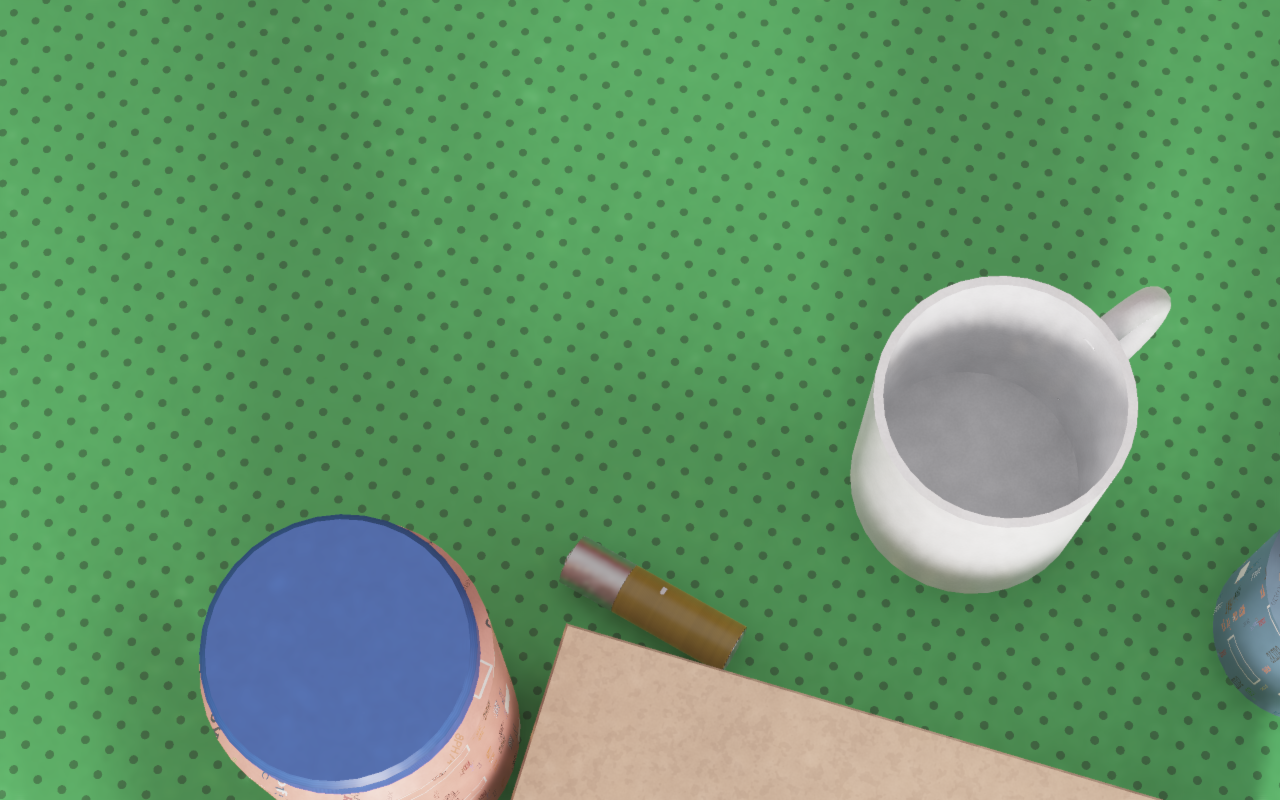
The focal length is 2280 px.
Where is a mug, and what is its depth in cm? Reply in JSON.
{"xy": [996, 428], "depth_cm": 81.2}
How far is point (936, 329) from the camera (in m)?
0.762
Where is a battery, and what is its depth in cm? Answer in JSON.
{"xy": [652, 603], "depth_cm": 78.0}
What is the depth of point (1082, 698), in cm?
78.7
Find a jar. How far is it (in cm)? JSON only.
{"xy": [357, 668], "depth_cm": 64.0}
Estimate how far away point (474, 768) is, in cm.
69.2
